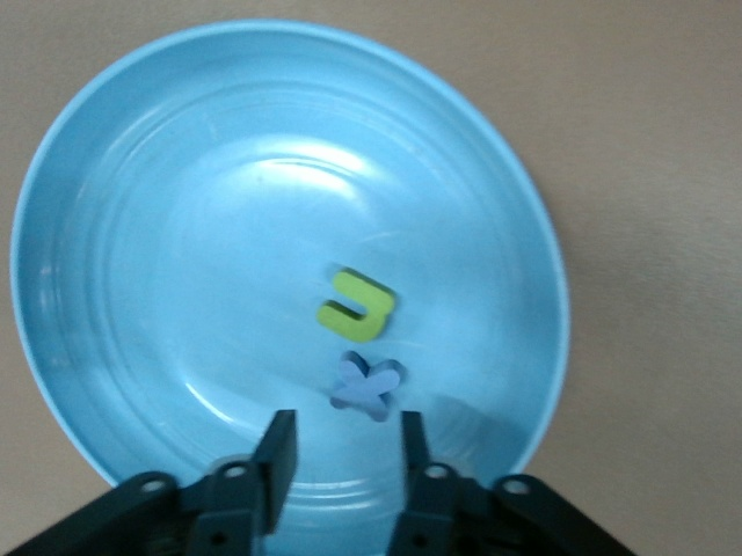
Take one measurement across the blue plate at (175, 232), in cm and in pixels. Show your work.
Real size ≈ 19.3 cm
Opposite edges: (31, 165), (554, 406)
Apparent size = sqrt((554 - 31)^2 + (406 - 165)^2) = 576 px
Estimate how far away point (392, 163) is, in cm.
15.1
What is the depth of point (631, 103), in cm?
14.6
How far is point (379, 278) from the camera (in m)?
0.165
